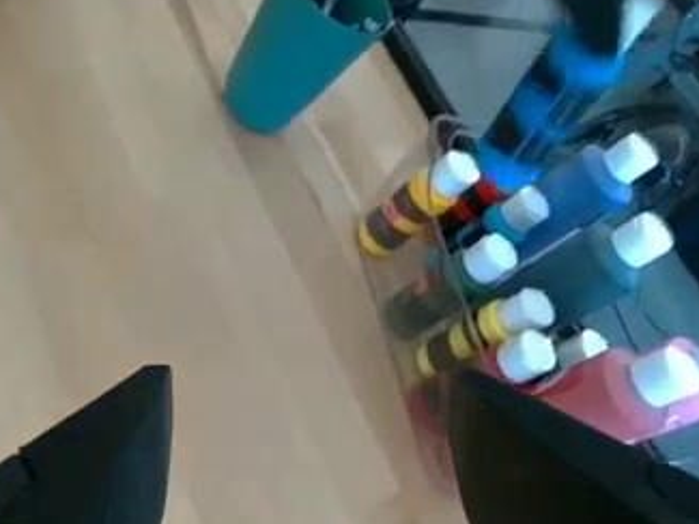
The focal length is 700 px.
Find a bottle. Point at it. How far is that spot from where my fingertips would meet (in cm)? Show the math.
Where the fingertips would meet: pixel (320, 397), depth ~ 10.9 cm
Bottle: pixel (616, 391), depth ~ 37.1 cm
Forward = object depth - fingertip depth = 37.1 - 10.9 = 26.2 cm
Right of the fingertips ~ 18.4 cm
Down from the fingertips ~ 4.2 cm
Distance = sqrt(forward**2 + right**2 + down**2) = sqrt(26.2**2 + 18.4**2 + 4.2**2) = 32.3 cm
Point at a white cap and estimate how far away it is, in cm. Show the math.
Location: (665, 370)
Opposite edges: (635, 389), (696, 363)
Size in pixels = sqrt((696 - 635)**2 + (389 - 363)**2) = 66 px
Real size ~ 3.4 cm
Distance = focal length * real size / size in pixels = 700 * 3.4 / 66 = 36.1 cm
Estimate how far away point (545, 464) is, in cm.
7.7
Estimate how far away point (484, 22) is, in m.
2.903
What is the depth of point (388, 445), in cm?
45.8
